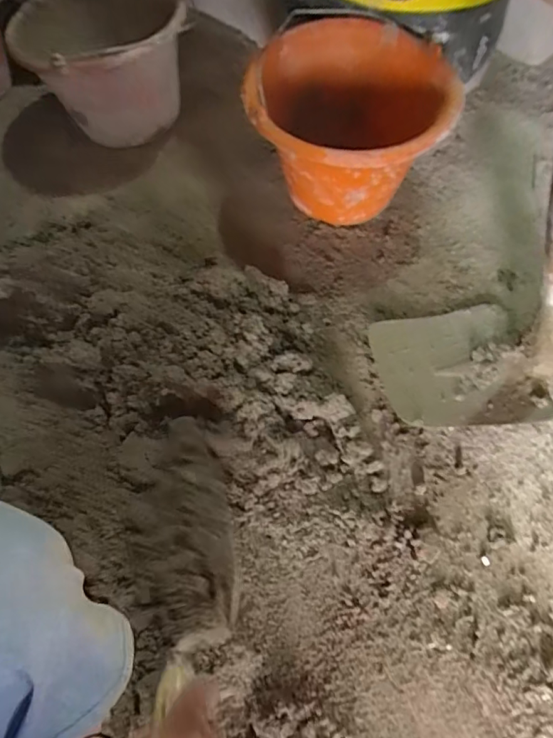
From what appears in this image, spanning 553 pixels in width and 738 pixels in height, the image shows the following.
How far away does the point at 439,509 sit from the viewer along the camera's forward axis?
0.517 meters

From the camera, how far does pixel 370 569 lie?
487 millimetres

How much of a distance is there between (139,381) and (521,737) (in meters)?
0.477

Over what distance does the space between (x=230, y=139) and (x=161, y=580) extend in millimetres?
619

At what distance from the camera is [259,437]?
52.5 cm

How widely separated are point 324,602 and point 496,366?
1.079ft

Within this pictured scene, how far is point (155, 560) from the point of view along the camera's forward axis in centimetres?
44.3

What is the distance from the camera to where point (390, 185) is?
2.088ft

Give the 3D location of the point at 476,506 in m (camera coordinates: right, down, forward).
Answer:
(0.208, 0.144, 0.516)

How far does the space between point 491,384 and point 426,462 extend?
0.409 ft

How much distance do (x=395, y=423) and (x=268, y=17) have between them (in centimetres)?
79.0

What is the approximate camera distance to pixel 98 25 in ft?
2.589

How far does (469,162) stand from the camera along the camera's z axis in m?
0.762

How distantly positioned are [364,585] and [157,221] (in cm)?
53.8

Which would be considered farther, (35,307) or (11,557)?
(35,307)

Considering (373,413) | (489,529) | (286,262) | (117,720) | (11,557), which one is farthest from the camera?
(286,262)

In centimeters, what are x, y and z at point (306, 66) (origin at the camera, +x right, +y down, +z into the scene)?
(3.9, -39.6, 65.0)

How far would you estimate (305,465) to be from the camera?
533 mm

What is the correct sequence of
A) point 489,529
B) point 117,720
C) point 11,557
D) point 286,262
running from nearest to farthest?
point 11,557, point 117,720, point 489,529, point 286,262

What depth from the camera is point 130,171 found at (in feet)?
2.449

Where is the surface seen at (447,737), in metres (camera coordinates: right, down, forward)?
(0.148, 0.319, 0.428)

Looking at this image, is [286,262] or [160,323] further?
[286,262]

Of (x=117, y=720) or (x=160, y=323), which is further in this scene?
(x=160, y=323)
